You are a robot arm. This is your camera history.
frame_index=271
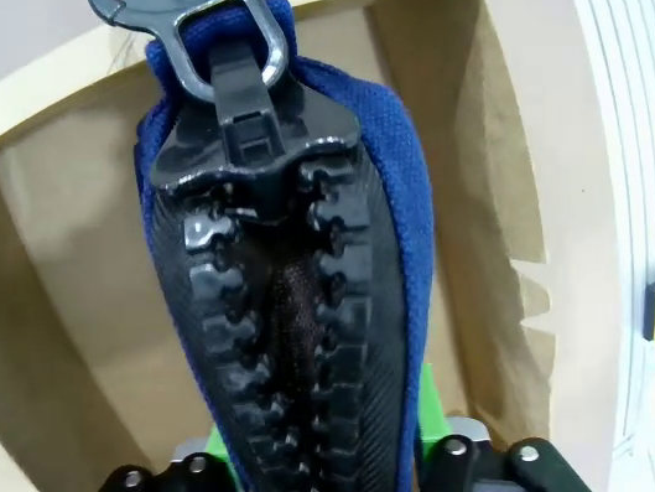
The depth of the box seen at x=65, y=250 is 0.173 m.
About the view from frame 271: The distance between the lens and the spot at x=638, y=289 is 0.456 m.
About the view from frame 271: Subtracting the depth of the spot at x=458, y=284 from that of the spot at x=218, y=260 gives -0.143 m.
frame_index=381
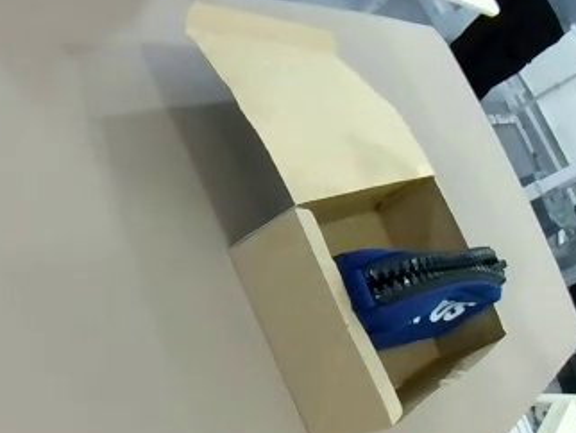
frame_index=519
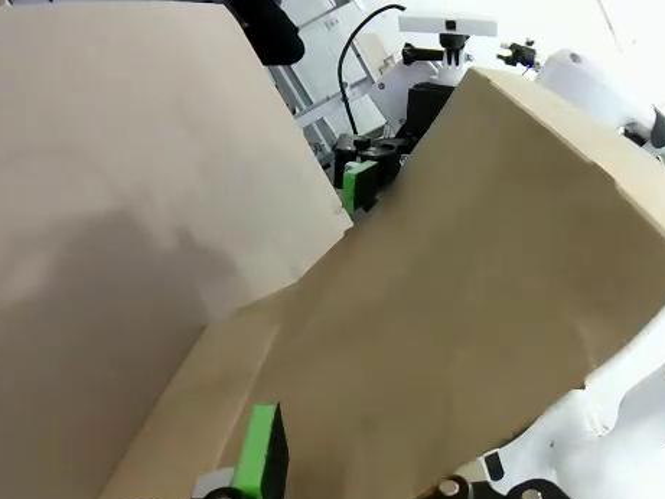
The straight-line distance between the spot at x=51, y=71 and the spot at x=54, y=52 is 0.021 m.
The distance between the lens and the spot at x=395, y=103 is 0.442 m.
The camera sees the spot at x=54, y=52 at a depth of 0.332 m.
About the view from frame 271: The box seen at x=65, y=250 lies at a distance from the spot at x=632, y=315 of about 0.578 m.
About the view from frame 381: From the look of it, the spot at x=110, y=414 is 0.400 m from the camera.
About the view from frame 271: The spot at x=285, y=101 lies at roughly 0.073 m from the camera.
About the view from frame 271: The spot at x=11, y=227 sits 0.161 m from the camera.
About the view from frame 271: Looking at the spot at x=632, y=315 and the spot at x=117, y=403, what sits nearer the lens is the spot at x=117, y=403.
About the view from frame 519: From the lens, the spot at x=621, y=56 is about 3.353 m away.
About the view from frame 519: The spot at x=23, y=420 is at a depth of 0.210 m.
